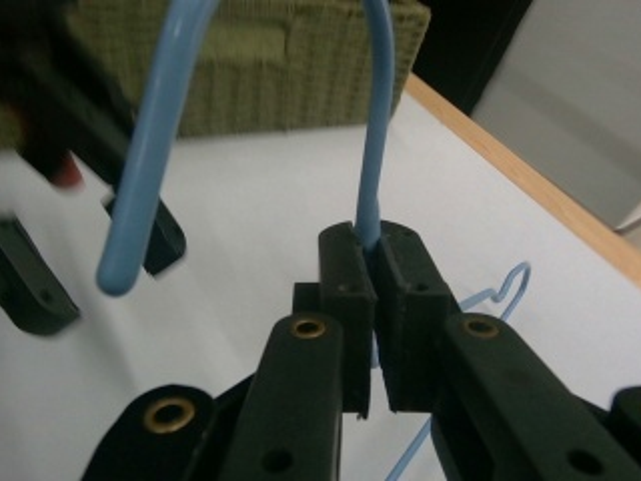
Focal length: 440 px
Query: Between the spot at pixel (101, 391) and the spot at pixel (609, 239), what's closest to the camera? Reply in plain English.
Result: Of the spot at pixel (101, 391) and the spot at pixel (609, 239), the camera is closer to the spot at pixel (101, 391).
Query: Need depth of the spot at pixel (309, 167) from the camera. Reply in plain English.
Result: The distance from the camera to the spot at pixel (309, 167) is 15.2 inches.
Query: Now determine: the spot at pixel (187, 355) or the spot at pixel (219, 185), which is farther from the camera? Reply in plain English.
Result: Depth comparison of the spot at pixel (187, 355) and the spot at pixel (219, 185): the farther is the spot at pixel (219, 185).
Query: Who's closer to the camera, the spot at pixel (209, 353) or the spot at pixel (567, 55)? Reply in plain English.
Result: In the comparison between the spot at pixel (209, 353) and the spot at pixel (567, 55), the closer to the camera is the spot at pixel (209, 353).
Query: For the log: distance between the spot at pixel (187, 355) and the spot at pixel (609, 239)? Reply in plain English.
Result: As the crow flies, the spot at pixel (187, 355) to the spot at pixel (609, 239) is 17.7 inches.
